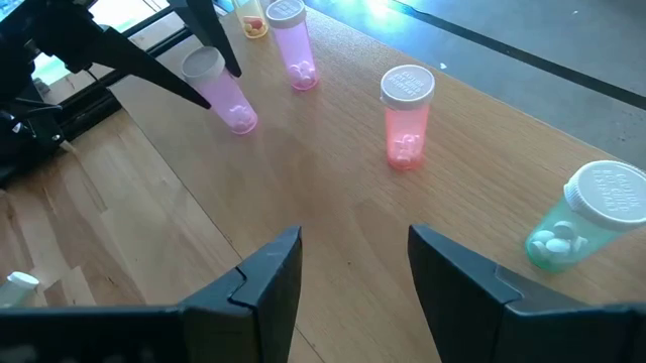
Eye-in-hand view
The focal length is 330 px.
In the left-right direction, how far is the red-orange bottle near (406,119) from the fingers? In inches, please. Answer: Estimate: 1.1 inches right.
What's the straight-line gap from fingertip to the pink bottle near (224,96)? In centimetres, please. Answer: About 15.6 centimetres from the pink bottle near (224,96).
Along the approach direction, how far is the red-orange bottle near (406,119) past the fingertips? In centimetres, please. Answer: Roughly 7.4 centimetres ahead of the tips.
